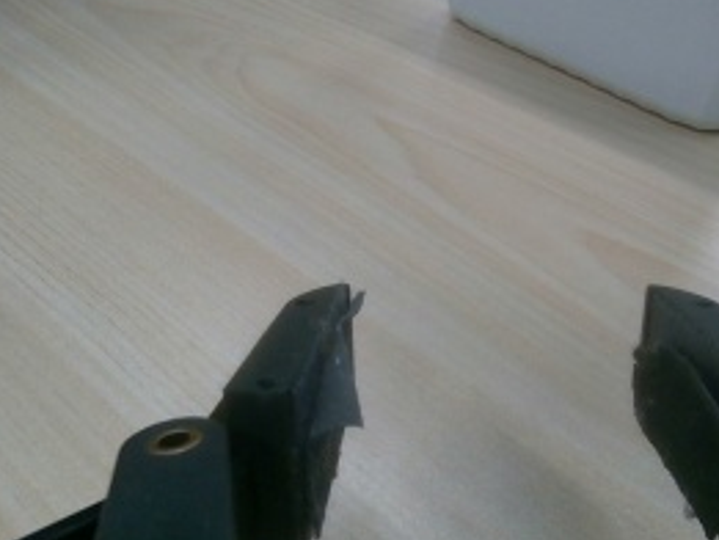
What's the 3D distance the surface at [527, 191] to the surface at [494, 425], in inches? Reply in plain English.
About 3.4 inches apart.
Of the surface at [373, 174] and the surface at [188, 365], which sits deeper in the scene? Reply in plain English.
The more distant is the surface at [373, 174].
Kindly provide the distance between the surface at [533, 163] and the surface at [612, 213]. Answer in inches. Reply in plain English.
approx 1.3 inches
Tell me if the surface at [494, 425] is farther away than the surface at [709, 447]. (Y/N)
Y
